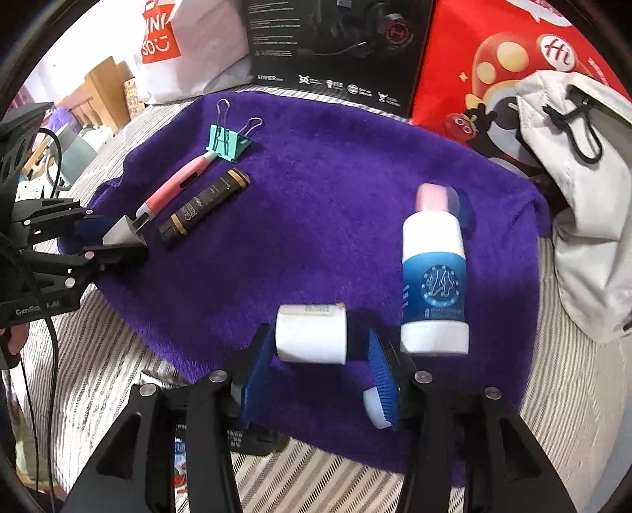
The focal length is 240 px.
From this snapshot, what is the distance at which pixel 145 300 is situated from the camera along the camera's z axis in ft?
0.450

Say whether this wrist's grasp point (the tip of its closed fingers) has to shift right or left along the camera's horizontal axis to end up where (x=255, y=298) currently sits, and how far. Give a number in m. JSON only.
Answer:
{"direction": "left", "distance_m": 0.039}

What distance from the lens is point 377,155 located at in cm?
17.5

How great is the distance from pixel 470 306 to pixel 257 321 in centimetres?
13.1

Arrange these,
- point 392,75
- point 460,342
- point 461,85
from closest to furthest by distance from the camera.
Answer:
point 460,342 < point 461,85 < point 392,75

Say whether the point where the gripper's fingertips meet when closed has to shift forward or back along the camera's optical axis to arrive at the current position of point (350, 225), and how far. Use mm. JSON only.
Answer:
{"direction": "forward", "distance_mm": 27}

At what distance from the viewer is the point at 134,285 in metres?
0.141

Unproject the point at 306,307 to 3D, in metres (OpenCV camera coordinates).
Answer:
(-0.007, 0.019, 0.111)

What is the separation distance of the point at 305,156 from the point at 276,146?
3.0 centimetres

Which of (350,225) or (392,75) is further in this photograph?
(392,75)

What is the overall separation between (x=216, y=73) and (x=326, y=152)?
0.733 ft

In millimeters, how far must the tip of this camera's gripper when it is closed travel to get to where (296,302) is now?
24

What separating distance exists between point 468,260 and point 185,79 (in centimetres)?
38.4

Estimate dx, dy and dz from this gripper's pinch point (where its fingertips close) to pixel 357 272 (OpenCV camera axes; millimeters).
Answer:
(20, -34, 14)

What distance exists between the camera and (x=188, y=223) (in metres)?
0.152

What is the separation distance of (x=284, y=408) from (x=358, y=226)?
0.118m

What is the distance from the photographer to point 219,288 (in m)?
0.141

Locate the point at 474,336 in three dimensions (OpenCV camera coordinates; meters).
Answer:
(0.095, 0.042, 0.124)

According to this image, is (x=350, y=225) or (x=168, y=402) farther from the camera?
(x=350, y=225)

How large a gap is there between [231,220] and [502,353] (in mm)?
202

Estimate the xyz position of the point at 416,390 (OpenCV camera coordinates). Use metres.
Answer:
(0.032, 0.040, 0.069)

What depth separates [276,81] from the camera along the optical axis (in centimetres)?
24.2

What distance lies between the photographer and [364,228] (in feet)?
0.508

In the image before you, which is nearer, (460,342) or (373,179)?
(460,342)

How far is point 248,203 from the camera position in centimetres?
16.6

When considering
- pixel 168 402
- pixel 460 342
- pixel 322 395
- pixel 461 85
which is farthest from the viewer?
pixel 461 85

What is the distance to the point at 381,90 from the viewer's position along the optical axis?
0.662 ft
